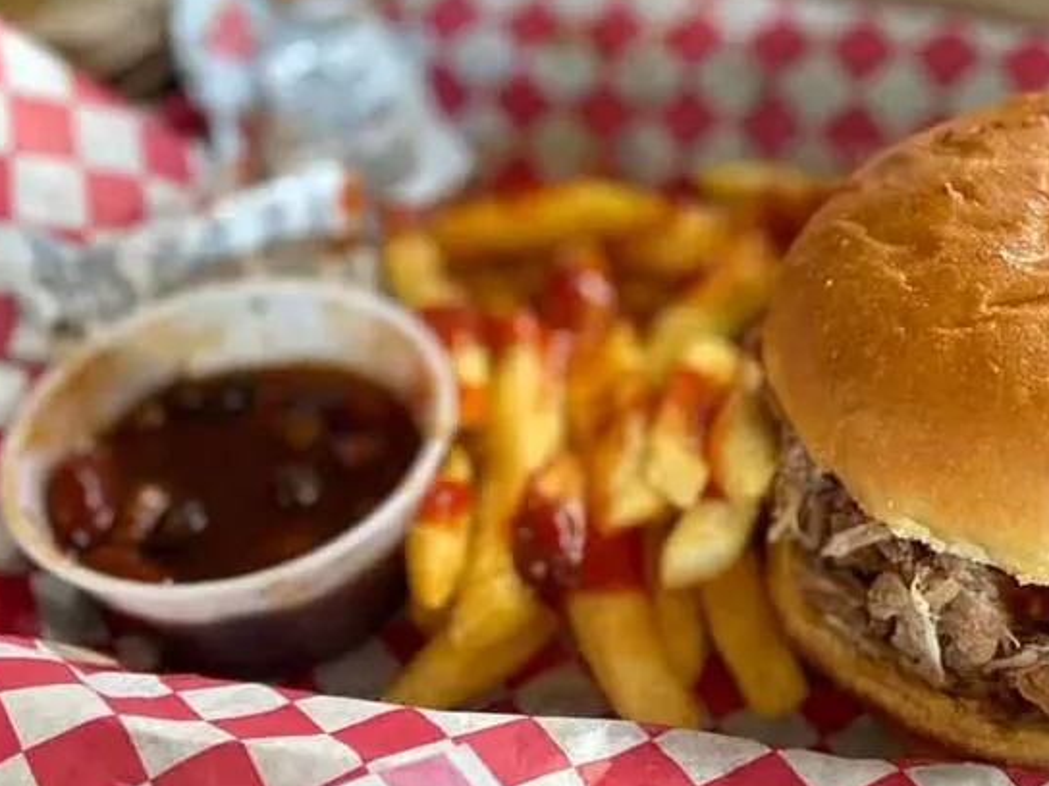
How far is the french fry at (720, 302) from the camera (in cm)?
35.3
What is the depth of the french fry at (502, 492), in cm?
32.3
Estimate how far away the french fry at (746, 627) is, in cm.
30.5
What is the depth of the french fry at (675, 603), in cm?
30.9
